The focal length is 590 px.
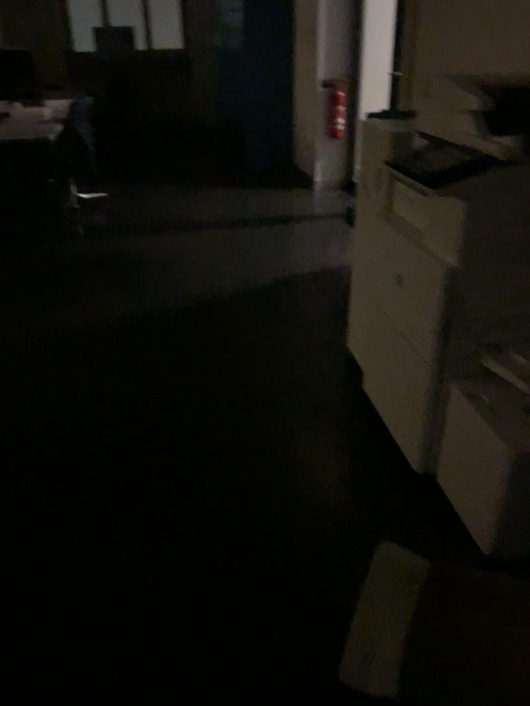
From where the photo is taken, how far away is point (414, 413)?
6.10ft

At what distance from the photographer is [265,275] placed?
11.9ft

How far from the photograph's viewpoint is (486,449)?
1597 mm

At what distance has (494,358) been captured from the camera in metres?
1.70

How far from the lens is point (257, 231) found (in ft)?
14.4

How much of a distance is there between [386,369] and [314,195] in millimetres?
3142

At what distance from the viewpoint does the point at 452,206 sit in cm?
169

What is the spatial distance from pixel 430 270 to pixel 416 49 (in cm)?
191

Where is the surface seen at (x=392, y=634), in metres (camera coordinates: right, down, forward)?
(0.25, 0.57, 1.16)

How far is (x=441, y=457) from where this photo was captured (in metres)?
1.77

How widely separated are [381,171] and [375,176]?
0.03 meters

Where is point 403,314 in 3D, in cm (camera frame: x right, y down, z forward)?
(43, -10, 183)

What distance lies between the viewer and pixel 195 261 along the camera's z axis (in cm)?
391

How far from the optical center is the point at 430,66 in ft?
9.63

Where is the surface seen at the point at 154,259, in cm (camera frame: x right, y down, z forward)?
(-74, -58, 398)
